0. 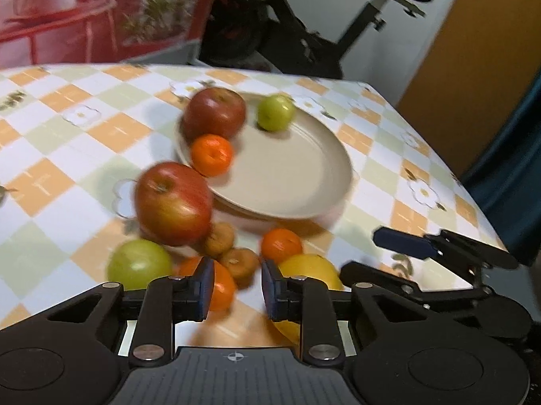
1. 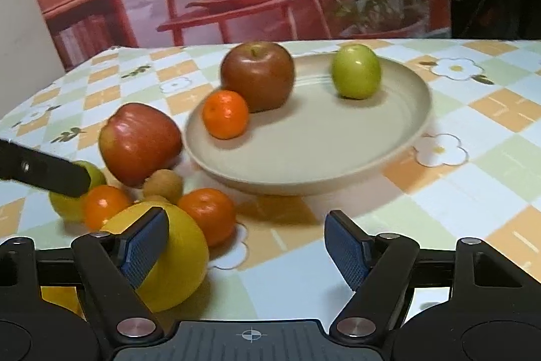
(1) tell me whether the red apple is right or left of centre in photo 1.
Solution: left
